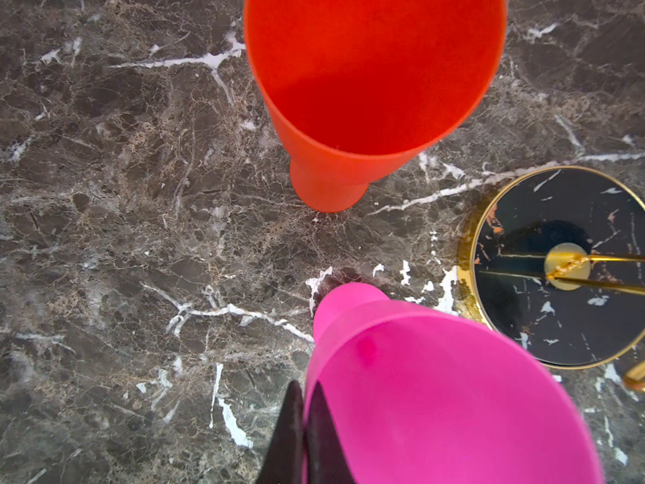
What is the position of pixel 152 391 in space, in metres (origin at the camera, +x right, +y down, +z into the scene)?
(-0.158, 0.130, 0.241)

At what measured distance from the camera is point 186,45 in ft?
0.820

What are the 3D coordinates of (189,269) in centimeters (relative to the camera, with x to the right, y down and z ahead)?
(-12.5, 2.4, 24.5)

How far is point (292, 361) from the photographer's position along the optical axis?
24.6cm

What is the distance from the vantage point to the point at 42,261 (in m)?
0.240

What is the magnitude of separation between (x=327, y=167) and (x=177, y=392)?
0.249 metres

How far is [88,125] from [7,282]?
161 millimetres

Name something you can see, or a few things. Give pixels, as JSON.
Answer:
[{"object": "pink wine glass", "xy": [449, 398]}]

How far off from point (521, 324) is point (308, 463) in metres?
0.236

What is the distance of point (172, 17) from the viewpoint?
25.0cm

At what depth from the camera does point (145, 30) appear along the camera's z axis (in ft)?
0.816

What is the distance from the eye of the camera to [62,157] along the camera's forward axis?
24.3 cm

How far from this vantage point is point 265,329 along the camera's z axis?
246mm

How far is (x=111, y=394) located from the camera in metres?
0.239

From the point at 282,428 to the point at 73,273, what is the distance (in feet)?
0.929
